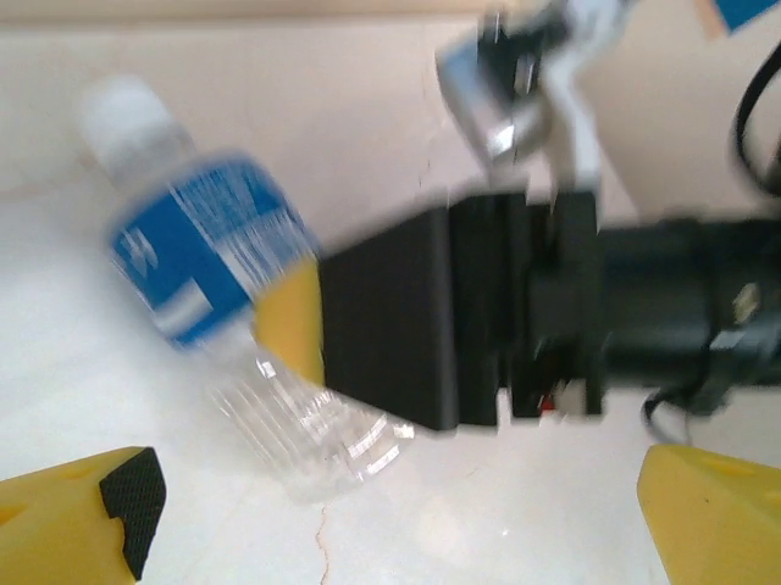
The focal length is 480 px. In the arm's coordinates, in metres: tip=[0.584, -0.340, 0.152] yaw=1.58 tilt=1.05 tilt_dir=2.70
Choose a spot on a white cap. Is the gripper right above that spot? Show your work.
White cap: at (120, 109)
Going straight down, the gripper lands at: (210, 497)
Error right in the image ≈ -0.066 m
Error up in the image ≈ 0.152 m
Image right, in the arm's axes = (cos(yaw), sin(yaw)) = (cos(1.58), sin(1.58)) = (-0.009, 1.000)
Image up, in the arm's axes = (-sin(yaw), cos(yaw)) = (-1.000, -0.009)
Move = error right × image right + error up × image up = -0.066 × (-0.009, 1.000) + 0.152 × (-1.000, -0.009) = (-0.151, -0.067) m
New position = tip + move = (0.584, -0.340) + (-0.151, -0.067) = (0.433, -0.407) m
Length of the move = √((-0.151)² + (-0.067)²) = 0.165 m
Lined up (within 0.02 m)? 0.165 ≥ 0.02, so no
